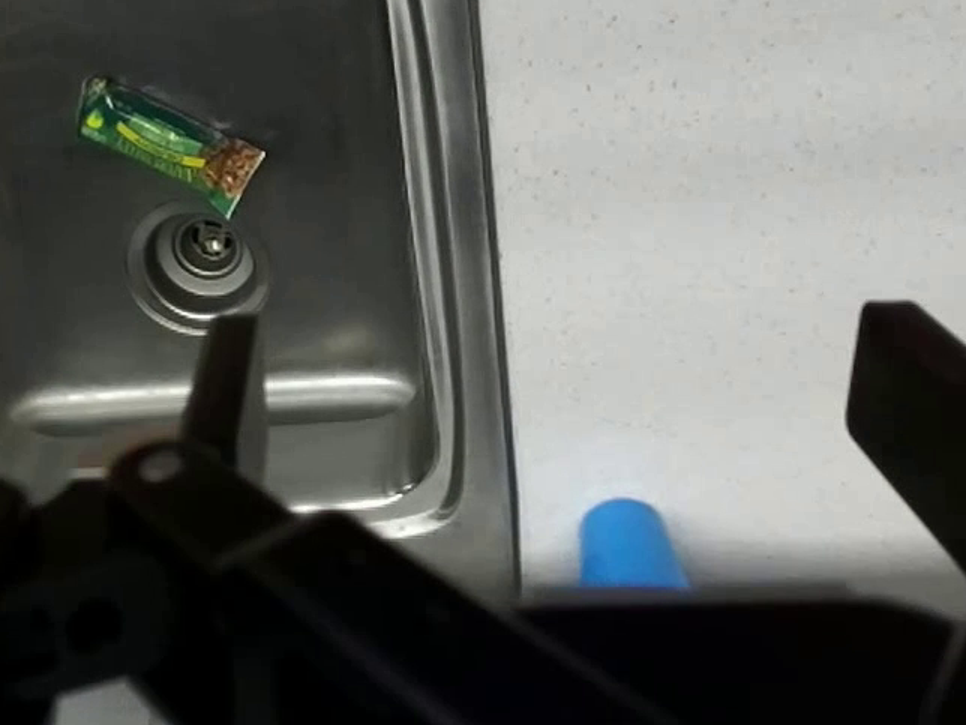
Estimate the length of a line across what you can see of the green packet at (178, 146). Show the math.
True span ≈ 13.3 cm
Edge pixels: (83, 93), (246, 185)
Apparent span = √((246 - 83)² + (185 - 93)²) = 187 px
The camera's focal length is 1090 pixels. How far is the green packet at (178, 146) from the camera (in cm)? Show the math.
Distance from the camera = focal length × true span / apparent span = 1090 × 13.3 / 187 = 77.5 cm
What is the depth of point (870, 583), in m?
0.761
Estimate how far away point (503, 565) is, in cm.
76.9
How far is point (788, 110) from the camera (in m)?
0.621
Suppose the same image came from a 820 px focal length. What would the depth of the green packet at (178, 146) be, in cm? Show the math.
Distance from the camera = focal length × true span / apparent span = 820 × 13.3 / 187 = 58.3 cm
